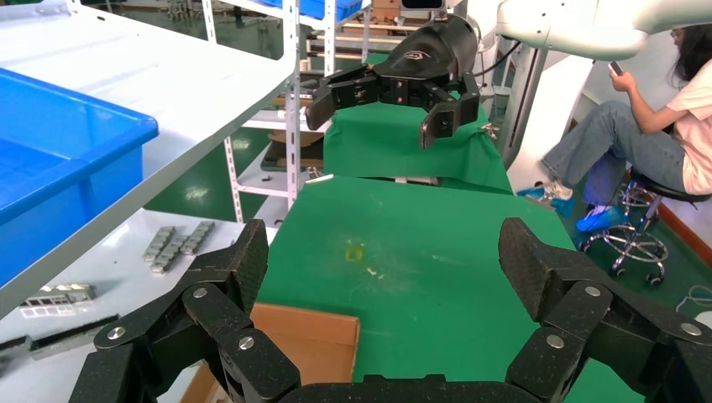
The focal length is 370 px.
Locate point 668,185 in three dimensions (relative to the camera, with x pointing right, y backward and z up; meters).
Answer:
(1.392, -1.616, 0.090)

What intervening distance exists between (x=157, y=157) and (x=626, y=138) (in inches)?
76.01

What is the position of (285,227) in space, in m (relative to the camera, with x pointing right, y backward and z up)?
(-0.150, -0.764, -0.046)

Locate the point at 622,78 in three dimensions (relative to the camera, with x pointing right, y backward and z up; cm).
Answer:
(127.1, -173.2, 61.1)

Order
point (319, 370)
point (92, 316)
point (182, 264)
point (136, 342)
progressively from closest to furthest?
point (136, 342) → point (319, 370) → point (92, 316) → point (182, 264)

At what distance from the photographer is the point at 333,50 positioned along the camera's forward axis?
1336 mm

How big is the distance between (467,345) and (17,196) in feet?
1.77

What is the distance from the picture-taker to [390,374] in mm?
502

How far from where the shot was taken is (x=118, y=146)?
28.9cm

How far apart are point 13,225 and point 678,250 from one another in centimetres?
285.1

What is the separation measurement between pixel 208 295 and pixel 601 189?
7.917 feet

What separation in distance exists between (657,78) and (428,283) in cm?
268.2

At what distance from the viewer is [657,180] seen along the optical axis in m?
1.64

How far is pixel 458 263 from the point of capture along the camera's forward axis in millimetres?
696

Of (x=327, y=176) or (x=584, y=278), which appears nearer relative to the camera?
(x=584, y=278)

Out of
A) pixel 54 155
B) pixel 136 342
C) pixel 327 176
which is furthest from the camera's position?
pixel 327 176

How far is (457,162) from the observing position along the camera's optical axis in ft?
4.69

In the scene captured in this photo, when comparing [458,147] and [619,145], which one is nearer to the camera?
[458,147]

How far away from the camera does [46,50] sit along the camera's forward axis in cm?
52.8

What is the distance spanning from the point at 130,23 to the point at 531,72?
1.64 metres

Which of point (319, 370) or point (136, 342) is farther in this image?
point (319, 370)

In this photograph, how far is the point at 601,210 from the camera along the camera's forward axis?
2071mm

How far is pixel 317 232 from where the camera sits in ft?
2.48
